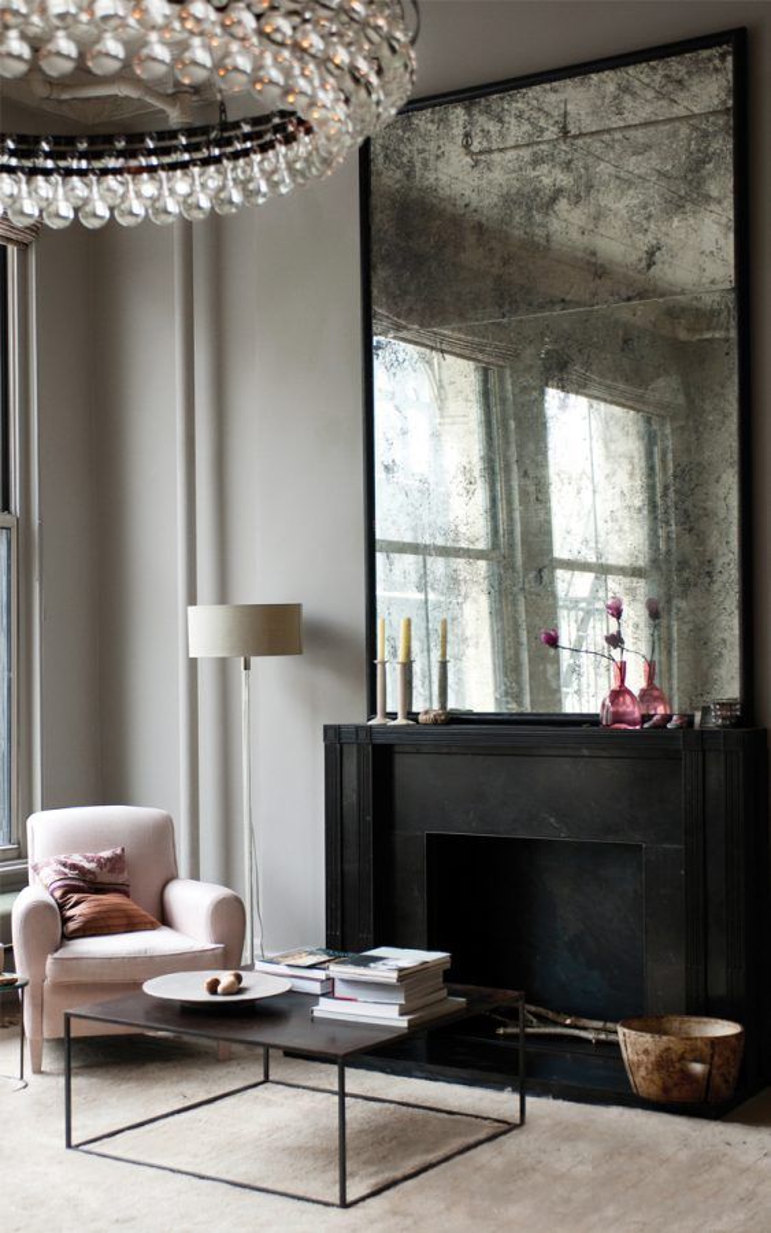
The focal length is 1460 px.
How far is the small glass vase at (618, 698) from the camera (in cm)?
473.4
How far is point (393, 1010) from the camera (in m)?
3.775
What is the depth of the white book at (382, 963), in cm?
385.5
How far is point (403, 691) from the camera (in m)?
5.156
